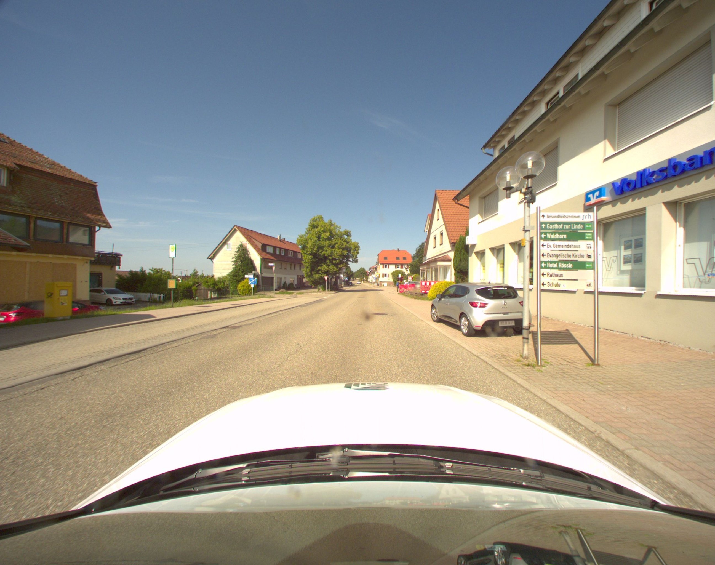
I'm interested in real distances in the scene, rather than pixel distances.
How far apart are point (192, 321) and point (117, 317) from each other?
9.58 ft

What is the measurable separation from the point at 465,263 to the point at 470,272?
343 centimetres

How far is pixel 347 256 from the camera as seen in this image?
42941mm

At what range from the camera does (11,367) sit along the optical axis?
4851 mm

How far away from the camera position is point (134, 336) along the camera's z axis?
24.7ft

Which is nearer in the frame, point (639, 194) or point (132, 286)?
point (639, 194)

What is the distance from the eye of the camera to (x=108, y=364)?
523 centimetres

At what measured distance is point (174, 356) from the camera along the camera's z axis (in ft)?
18.7

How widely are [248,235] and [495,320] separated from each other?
46.0 metres

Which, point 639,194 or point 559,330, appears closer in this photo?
point 639,194

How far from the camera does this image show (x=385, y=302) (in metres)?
19.9

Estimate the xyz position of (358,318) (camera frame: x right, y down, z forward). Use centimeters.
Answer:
(-18, 157, 1121)

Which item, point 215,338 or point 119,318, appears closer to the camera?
point 215,338

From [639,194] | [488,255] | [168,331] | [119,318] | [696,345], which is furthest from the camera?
[488,255]

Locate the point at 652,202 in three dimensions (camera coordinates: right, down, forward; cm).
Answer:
(657, -176, 607)

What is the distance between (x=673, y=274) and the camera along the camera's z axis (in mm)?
5916

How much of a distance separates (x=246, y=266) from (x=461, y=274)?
34570 millimetres

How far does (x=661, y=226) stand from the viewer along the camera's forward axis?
5.94 metres

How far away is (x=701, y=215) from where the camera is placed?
5640 millimetres

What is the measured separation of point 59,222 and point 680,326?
31663 mm

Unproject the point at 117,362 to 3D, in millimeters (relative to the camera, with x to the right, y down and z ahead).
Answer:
(-4968, 1625, 5423)

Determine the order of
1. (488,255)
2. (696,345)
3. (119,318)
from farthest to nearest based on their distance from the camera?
1. (488,255)
2. (119,318)
3. (696,345)

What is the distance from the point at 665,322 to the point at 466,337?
4.06 metres
